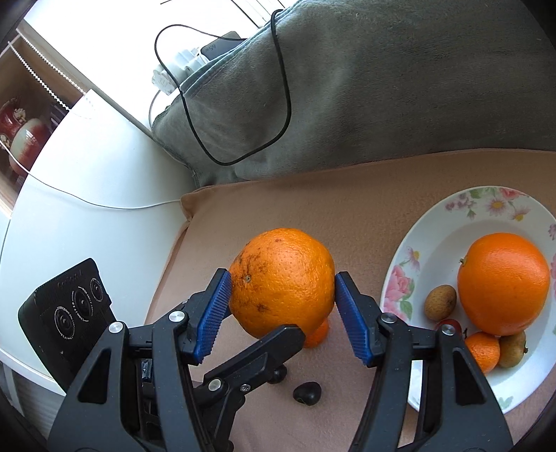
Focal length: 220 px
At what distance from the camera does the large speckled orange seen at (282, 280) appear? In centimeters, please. 10.3 cm
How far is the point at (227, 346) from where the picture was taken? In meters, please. 0.236 m
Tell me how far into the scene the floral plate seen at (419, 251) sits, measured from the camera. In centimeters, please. 14.1 cm
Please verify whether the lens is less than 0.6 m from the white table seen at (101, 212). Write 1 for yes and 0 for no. 1
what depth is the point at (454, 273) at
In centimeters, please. 12.7 cm
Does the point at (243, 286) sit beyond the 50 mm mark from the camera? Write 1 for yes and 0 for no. 1
